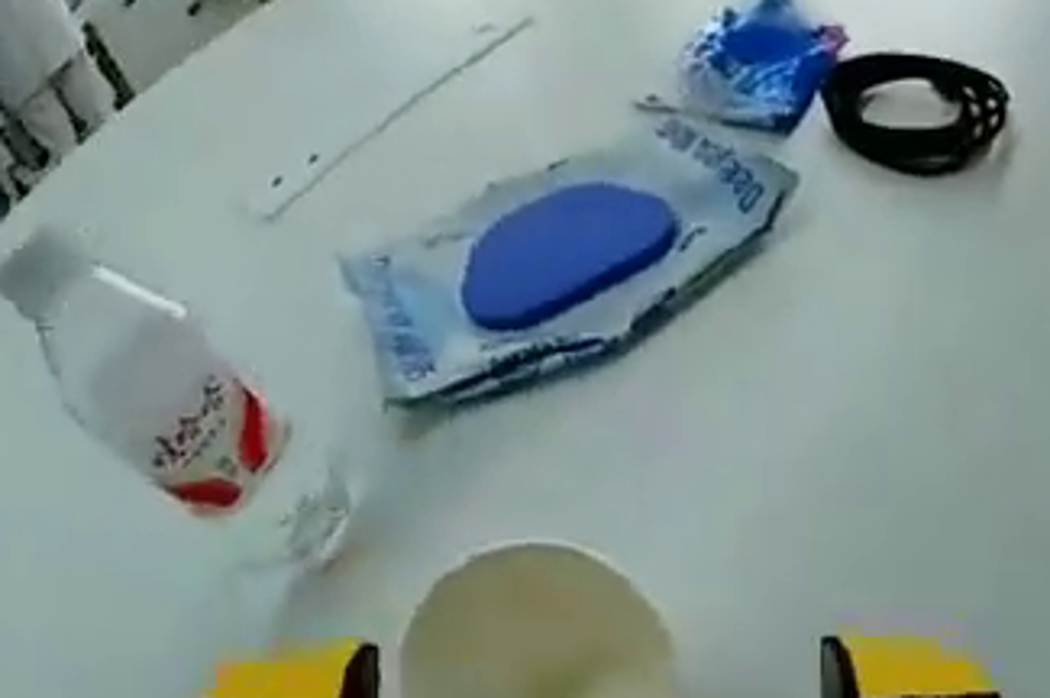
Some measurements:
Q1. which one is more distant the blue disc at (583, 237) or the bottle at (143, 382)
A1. The blue disc is more distant.

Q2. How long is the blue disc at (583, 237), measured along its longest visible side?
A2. 0.110 m end to end.

